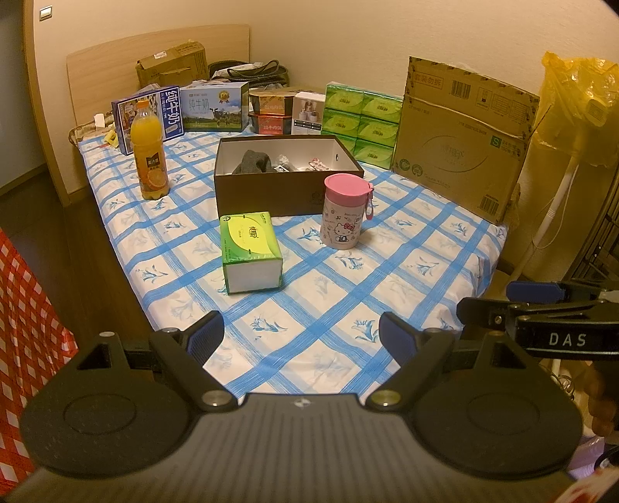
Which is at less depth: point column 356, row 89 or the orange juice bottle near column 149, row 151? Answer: orange juice bottle near column 149, row 151
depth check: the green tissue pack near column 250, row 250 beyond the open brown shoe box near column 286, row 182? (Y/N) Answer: N.
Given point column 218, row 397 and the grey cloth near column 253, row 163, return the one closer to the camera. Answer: point column 218, row 397
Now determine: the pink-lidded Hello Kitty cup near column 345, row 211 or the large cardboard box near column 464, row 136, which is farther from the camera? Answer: large cardboard box
